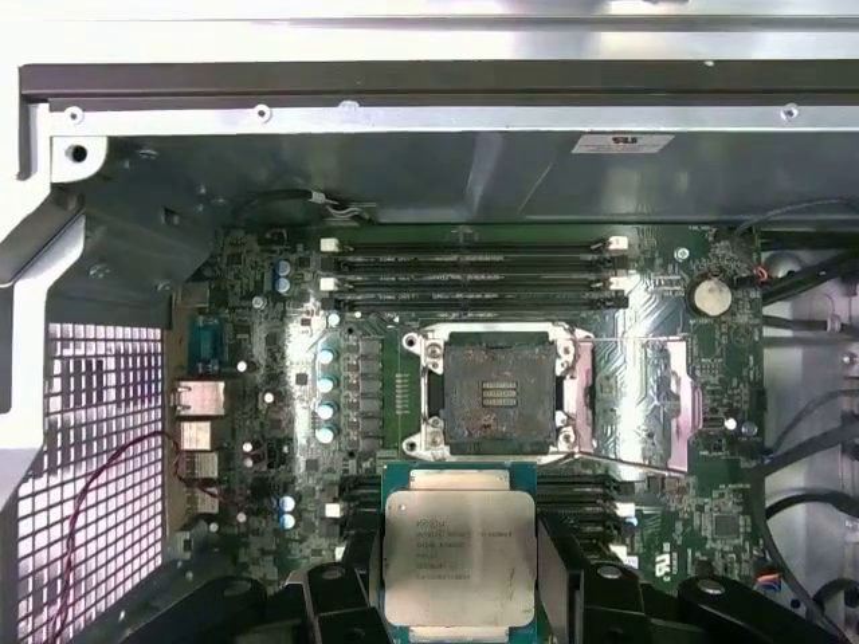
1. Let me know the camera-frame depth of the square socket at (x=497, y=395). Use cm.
28.4 centimeters.
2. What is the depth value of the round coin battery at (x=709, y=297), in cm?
28.1 centimeters.
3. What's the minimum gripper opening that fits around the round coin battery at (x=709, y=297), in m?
0.023 meters.
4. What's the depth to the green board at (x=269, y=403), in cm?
28.7 centimeters.
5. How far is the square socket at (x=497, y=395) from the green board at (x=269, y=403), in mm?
123 millimeters.
